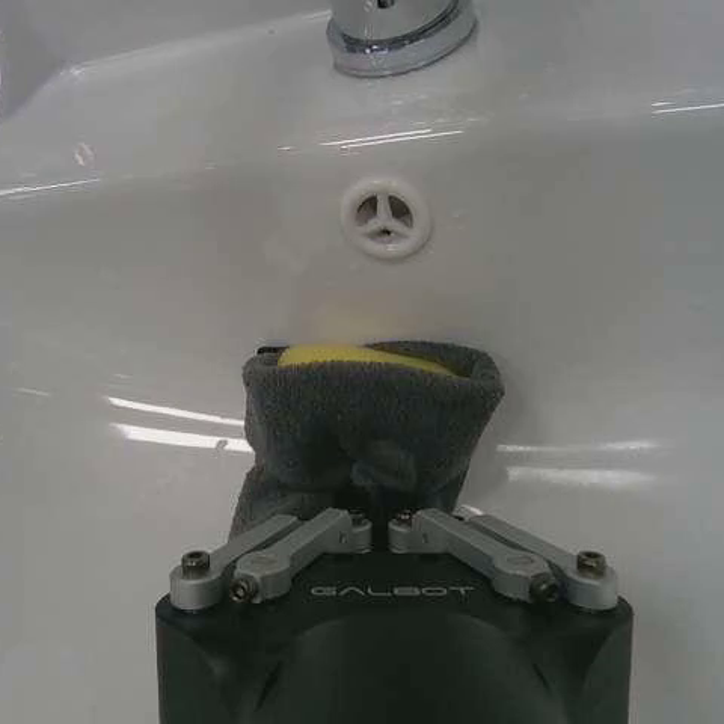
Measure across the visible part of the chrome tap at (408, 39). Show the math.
Real size: about 4.5 cm
Endpoints: (328, 39), (468, 39)
Size in pixels = 468 - 328 = 140 px
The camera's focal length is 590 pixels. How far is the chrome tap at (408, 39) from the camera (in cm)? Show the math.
Distance from the camera = focal length * real size / size in pixels = 590 * 4.5 / 140 = 19.0 cm
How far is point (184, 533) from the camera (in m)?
0.241
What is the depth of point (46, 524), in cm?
25.7
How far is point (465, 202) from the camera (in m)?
0.168
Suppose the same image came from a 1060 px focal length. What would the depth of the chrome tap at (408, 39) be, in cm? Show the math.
Distance from the camera = focal length * real size / size in pixels = 1060 * 4.5 / 140 = 34.1 cm
